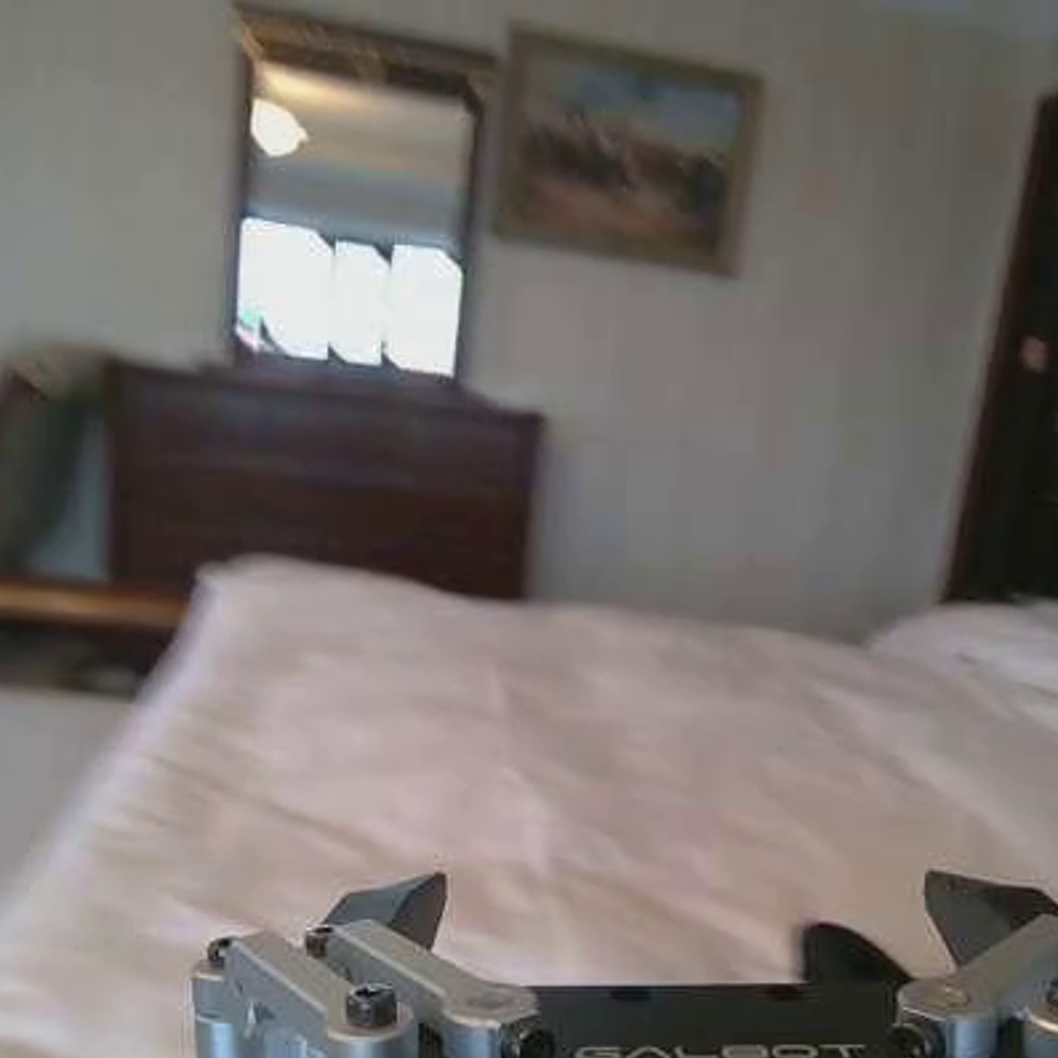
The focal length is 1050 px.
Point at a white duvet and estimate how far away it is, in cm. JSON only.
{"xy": [640, 798], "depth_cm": 79.7}
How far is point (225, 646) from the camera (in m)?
1.10
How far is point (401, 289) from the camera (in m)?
3.22
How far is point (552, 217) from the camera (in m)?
3.28
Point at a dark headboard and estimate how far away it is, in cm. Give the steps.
Pixel: (387, 478)
Edge pixels: (113, 475), (531, 488)
Apparent size = sqrt((531 - 113)^2 + (488 - 475)^2) = 418 px
Real size: about 111.0 cm
Depth = focal length * real size / apparent size = 1050 * 111.0 / 418 = 278.8 cm
